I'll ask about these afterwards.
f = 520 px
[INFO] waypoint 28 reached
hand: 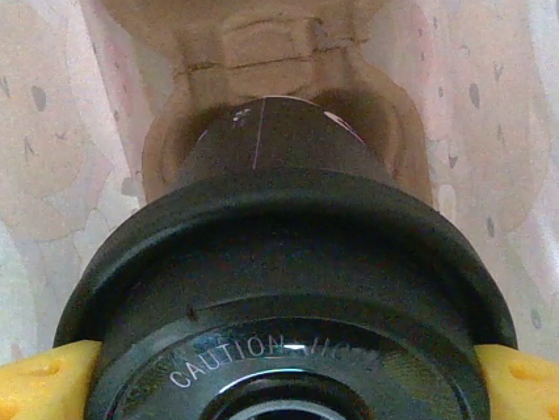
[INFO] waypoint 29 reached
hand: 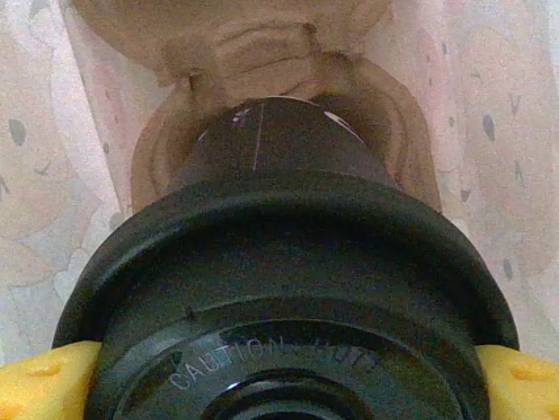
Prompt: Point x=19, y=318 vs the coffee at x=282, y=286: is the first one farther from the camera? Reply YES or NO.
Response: YES.

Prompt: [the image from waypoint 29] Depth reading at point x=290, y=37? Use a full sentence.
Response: The z-distance from the camera to point x=290, y=37 is 0.176m.

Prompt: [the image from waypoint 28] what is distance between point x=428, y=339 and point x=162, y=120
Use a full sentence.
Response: Measured in 3D, the distance from point x=428, y=339 to point x=162, y=120 is 0.138m.

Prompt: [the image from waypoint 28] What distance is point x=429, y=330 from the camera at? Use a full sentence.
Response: The distance from the camera to point x=429, y=330 is 0.071m.

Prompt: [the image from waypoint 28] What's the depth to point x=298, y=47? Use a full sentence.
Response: Seen from the camera, point x=298, y=47 lies at a depth of 0.175m.

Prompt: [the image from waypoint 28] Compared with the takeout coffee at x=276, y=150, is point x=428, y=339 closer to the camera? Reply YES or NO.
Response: YES.

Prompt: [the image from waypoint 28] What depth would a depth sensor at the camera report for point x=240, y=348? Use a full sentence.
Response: Point x=240, y=348 appears at a camera distance of 0.071m.

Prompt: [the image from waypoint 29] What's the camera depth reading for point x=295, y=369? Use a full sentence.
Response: From where the picture was taken, point x=295, y=369 is about 0.073m away.

